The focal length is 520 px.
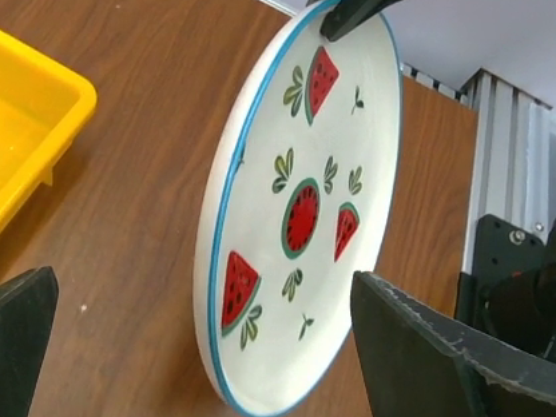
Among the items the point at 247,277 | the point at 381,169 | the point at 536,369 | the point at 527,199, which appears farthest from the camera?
the point at 527,199

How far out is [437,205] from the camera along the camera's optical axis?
0.52m

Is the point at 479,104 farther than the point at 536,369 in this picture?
Yes

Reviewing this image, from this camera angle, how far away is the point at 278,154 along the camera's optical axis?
0.23m

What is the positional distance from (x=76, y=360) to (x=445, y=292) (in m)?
0.32

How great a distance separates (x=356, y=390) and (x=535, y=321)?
14.6cm

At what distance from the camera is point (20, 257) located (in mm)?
349

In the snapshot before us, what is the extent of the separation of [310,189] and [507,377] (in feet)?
0.62

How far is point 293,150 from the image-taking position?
0.24 meters

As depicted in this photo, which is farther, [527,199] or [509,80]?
[509,80]

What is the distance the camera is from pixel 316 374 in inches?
11.58

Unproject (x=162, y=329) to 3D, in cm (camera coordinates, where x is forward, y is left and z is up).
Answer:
(36.6, 8.2, -8.6)

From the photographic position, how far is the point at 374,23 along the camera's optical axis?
259mm

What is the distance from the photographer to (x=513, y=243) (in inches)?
20.33

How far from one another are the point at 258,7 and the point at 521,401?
536 millimetres

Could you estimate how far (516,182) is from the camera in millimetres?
565

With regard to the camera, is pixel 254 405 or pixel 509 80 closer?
pixel 254 405

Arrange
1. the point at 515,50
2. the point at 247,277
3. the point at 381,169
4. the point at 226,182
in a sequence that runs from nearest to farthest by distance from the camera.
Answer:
the point at 226,182 → the point at 247,277 → the point at 381,169 → the point at 515,50

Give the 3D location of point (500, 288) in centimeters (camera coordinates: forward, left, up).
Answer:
(46.0, -18.8, -6.7)

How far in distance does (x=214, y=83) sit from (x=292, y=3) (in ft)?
0.62

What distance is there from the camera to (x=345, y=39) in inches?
9.80

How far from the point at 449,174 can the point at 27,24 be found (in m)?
0.42

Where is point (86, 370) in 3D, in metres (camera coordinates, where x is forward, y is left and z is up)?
(0.335, 0.127, -0.107)
